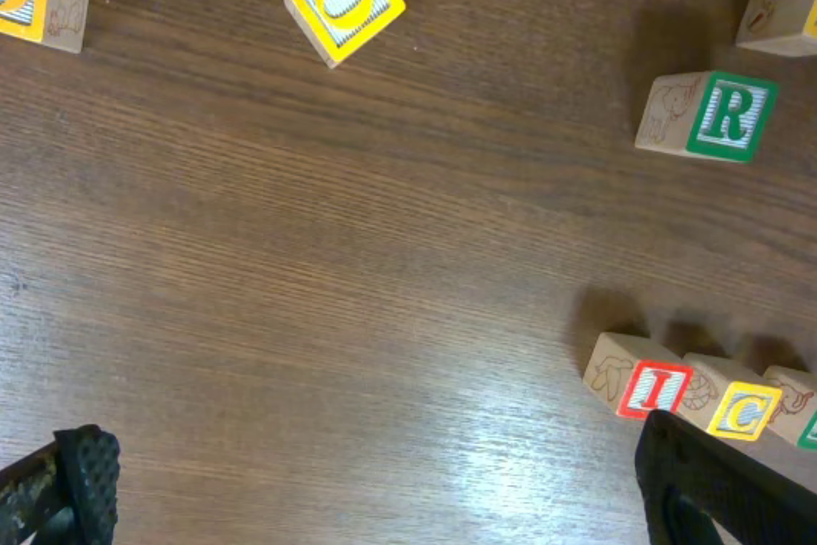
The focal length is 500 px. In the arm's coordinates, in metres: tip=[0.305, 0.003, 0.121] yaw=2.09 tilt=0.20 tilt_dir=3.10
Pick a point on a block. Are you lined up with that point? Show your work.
Block: at (709, 106)
Going straight down, the gripper lands at: (329, 265)
Offset right in the image ≈ 0.143 m
Offset up in the image ≈ 0.069 m
Image right, in the arm's axes = (cos(yaw), sin(yaw)) = (cos(2.09), sin(2.09)) = (-0.496, 0.868)
Image up, in the arm's axes = (-sin(yaw), cos(yaw)) = (-0.868, -0.496)
Move = offset right · image right + offset up · image up = 0.143 · (-0.496, 0.868) + 0.069 · (-0.868, -0.496) = (-0.131, 0.090) m
Target = tip + move = (0.305, 0.003) + (-0.131, 0.090) = (0.174, 0.093) m
Length of the move = √((-0.131)² + 0.090²) = 0.159 m
Lined up (within 0.02 m)? 0.159 ≥ 0.02, so no
